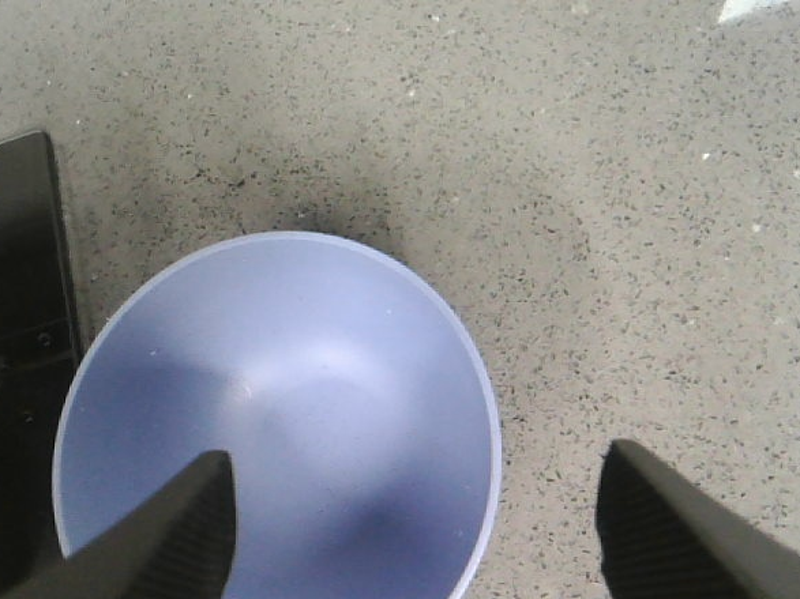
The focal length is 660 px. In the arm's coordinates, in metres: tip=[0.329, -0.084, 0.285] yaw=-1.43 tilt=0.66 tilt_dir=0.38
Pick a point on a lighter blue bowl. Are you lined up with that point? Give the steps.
Lighter blue bowl: pixel (290, 350)
Where the gripper would land if lowered vertically: (479, 495)
Offset right in the image ≈ -0.083 m
Offset up in the image ≈ 0.063 m
Image right, in the arm's axes = (cos(yaw), sin(yaw)) = (cos(-1.43), sin(-1.43)) = (0.140, -0.990)
Image up, in the arm's axes = (-sin(yaw), cos(yaw)) = (0.990, 0.140)
Move = offset right × image right + offset up × image up = -0.083 × (0.140, -0.990) + 0.063 × (0.990, 0.140) = (0.051, 0.091) m
Target = tip + move = (0.329, -0.084) + (0.051, 0.091) = (0.380, 0.007) m
Length of the move = √(0.051² + 0.091²) = 0.104 m
Lined up (within 0.02 m)? 0.104 ≥ 0.02, so no
